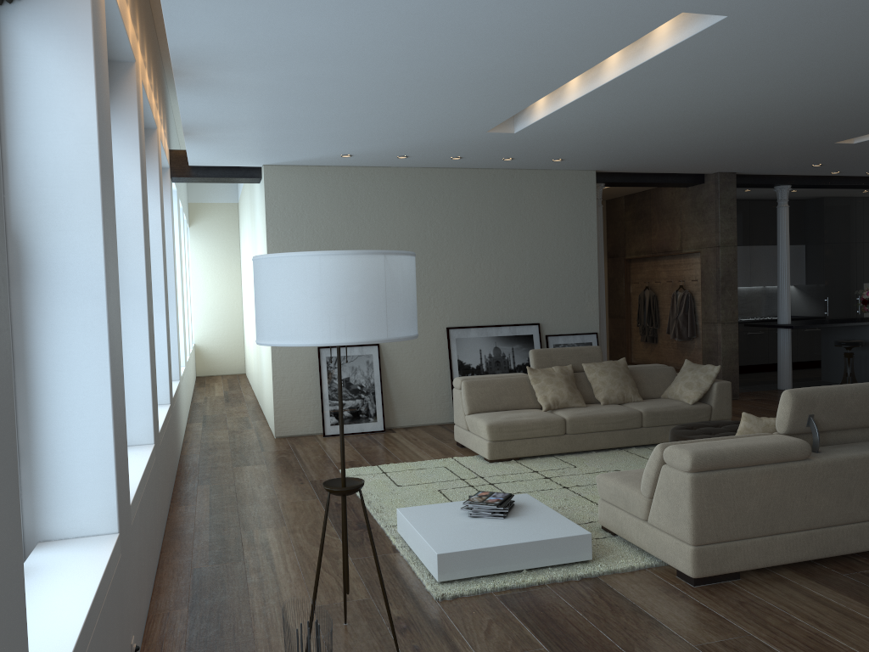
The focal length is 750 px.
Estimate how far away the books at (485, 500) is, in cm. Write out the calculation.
Opposite edges: (466, 500), (511, 500)
Actual size: about 28.4 cm
Apparent size = 511 - 466 = 45 px
Depth = focal length * actual size / apparent size = 750 * 28.4 / 45 = 473.3 cm
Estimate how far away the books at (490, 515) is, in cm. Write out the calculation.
Opposite edges: (469, 514), (507, 515)
Actual size: about 23.6 cm
Apparent size = sqrt((507 - 469)^2 + (515 - 514)^2) = 38 px
Depth = focal length * actual size / apparent size = 750 * 23.6 / 38 = 465.8 cm
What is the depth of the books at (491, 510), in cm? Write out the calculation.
Opposite edges: (468, 509), (514, 505)
Actual size: about 28.6 cm
Apparent size = sqrt((514 - 468)^2 + (509 - 505)^2) = 46 px
Depth = focal length * actual size / apparent size = 750 * 28.6 / 46 = 466.3 cm
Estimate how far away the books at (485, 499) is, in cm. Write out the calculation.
Opposite edges: (468, 497), (512, 500)
Actual size: about 27.2 cm
Apparent size = sqrt((512 - 468)^2 + (500 - 497)^2) = 44 px
Depth = focal length * actual size / apparent size = 750 * 27.2 / 44 = 463.6 cm
